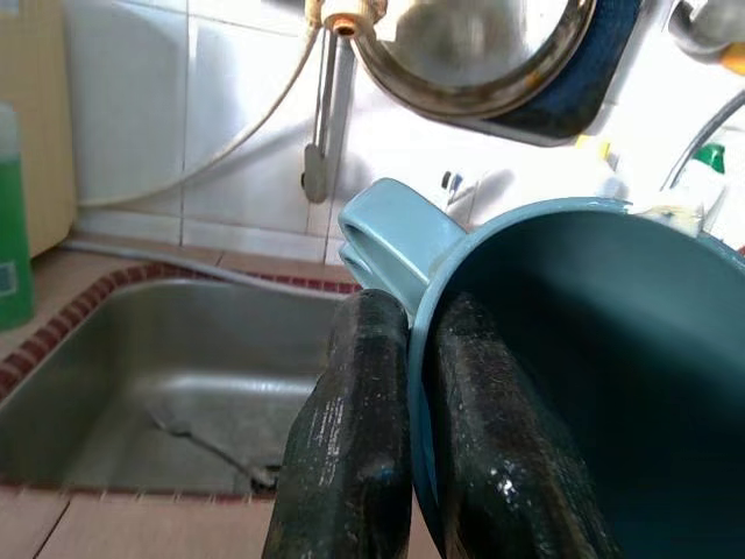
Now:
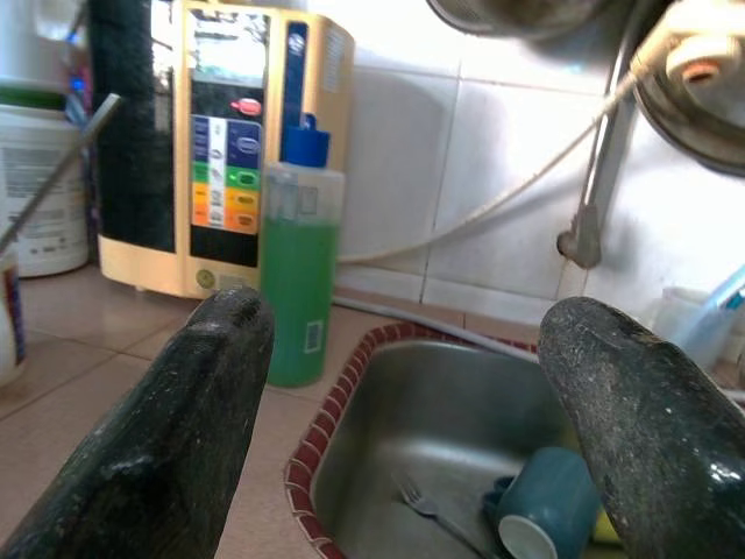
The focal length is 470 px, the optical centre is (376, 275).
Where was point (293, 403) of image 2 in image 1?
out of view
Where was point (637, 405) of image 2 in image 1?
on the gripper
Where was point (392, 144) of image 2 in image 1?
[126, 82]
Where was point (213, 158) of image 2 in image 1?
out of view
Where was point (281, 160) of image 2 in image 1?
out of view
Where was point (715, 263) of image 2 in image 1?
[431, 195]
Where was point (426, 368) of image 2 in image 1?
[177, 305]
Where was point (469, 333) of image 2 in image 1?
[217, 269]
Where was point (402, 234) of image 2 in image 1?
[150, 176]
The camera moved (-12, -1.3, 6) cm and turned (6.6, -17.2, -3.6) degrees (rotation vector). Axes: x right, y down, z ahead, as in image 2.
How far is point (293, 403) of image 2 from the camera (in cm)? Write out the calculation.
Match in image 1: out of view, so can't triangulate
Depth ≈ 35.3 cm
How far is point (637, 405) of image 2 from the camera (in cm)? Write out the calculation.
Match in image 1: it moves with the camera, so can't triangulate
Depth ≈ 7.1 cm
